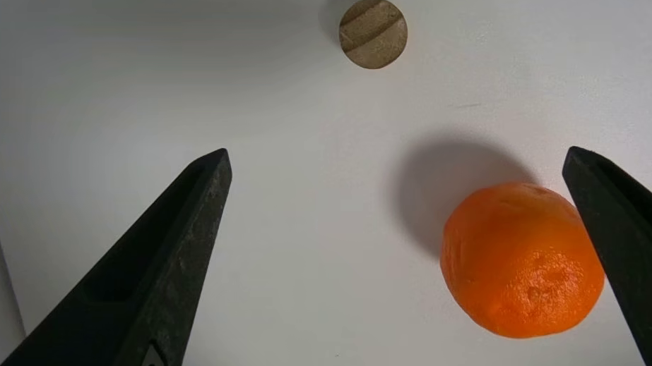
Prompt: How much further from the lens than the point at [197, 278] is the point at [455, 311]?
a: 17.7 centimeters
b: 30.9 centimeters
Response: a

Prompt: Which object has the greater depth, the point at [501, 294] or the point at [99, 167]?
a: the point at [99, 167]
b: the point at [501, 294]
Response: a

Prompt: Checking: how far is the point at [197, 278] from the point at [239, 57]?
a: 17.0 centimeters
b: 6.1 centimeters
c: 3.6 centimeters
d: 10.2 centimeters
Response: a

